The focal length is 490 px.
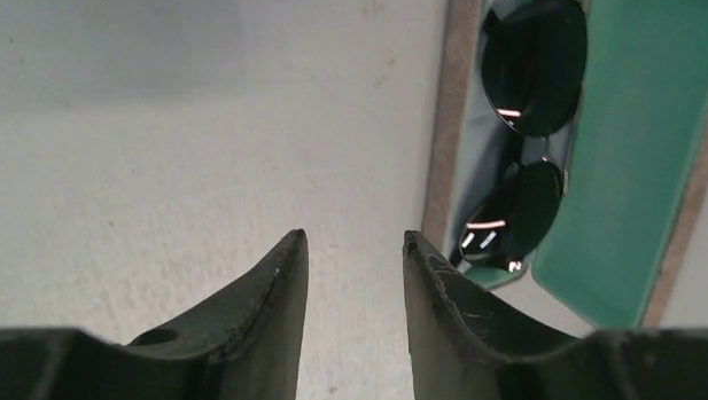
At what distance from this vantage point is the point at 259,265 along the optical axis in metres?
0.11

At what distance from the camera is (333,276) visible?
0.22 m

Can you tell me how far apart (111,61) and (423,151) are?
12.9cm

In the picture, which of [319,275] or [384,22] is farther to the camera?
[319,275]

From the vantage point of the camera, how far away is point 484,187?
0.24 metres

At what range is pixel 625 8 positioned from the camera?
200 mm

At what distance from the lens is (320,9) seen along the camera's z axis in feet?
0.55

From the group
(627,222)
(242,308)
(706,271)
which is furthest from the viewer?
(706,271)

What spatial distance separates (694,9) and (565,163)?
0.274 feet

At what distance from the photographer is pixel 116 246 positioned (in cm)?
16.8

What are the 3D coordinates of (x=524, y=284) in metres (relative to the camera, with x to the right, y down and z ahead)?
(0.106, 0.052, 0.306)

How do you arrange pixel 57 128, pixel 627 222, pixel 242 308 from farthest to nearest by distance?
1. pixel 627 222
2. pixel 57 128
3. pixel 242 308

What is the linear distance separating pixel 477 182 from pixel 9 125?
0.19 m

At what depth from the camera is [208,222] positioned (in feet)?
0.59

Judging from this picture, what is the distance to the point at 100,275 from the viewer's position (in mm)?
169

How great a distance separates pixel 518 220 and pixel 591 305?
0.06 m

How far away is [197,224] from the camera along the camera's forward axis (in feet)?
0.59

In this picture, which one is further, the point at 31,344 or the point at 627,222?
the point at 627,222

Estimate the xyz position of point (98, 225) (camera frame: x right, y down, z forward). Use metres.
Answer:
(-0.084, 0.008, 0.162)

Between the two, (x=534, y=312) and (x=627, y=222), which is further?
(x=534, y=312)

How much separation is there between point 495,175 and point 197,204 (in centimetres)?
14.3

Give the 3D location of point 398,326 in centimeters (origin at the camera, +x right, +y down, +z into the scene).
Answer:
(2.3, 6.6, 26.0)

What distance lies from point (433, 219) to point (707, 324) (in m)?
0.46
